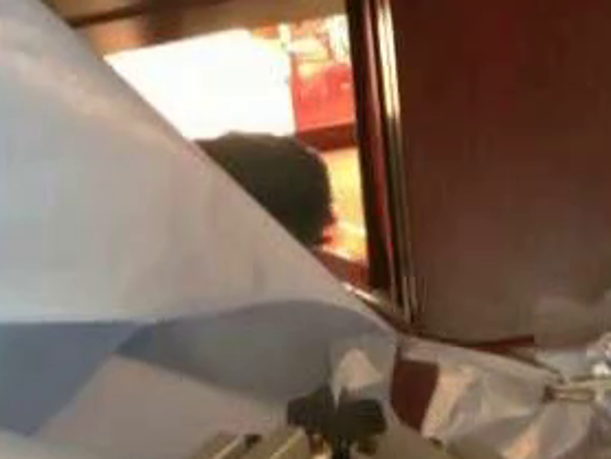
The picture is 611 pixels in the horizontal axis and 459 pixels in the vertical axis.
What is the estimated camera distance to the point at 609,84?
320mm

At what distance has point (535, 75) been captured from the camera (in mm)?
321

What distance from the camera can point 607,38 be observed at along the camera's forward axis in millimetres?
321

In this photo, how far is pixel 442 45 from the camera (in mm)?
323
